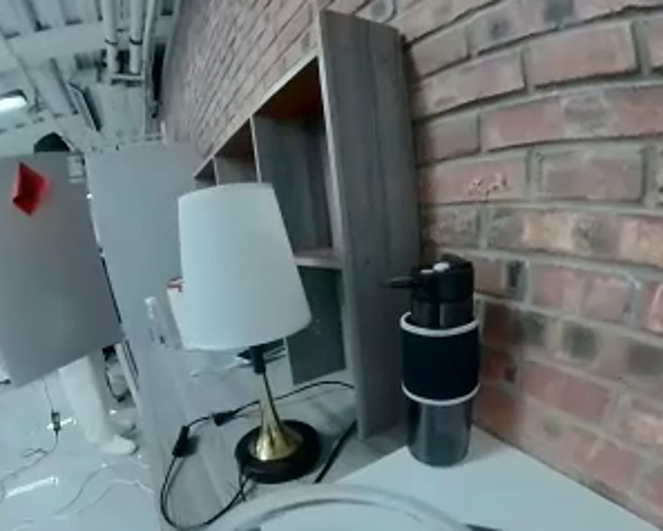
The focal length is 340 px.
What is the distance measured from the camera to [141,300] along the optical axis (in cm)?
143.3

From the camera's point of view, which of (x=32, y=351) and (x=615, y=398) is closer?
(x=615, y=398)

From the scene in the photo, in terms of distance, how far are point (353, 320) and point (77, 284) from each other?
1363 millimetres

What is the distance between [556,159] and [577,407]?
26.7 cm

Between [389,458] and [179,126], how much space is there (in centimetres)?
259.7

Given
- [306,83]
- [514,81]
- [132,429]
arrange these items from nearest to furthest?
[514,81] < [306,83] < [132,429]

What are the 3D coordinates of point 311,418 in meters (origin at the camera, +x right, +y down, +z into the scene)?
(-0.037, 0.265, 0.548)

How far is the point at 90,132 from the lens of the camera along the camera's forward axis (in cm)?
386.5

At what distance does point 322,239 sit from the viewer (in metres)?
0.710

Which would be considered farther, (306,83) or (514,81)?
(306,83)

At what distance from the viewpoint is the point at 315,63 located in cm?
44.6

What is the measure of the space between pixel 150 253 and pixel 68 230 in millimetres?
365

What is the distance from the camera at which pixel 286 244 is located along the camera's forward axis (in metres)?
0.402

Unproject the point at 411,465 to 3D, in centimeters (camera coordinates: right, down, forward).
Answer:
(10.6, 25.2, 37.4)

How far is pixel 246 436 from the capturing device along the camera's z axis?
1.552ft

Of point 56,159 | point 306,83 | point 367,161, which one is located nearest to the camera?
point 367,161

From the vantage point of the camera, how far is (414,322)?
1.203ft

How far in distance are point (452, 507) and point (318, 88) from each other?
61.4cm

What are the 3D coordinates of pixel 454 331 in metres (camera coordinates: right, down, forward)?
(0.127, 0.064, 0.333)

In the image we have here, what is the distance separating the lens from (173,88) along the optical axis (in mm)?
2448

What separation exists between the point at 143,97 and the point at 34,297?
9.757 ft

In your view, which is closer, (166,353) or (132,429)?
(166,353)

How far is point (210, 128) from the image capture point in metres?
1.545
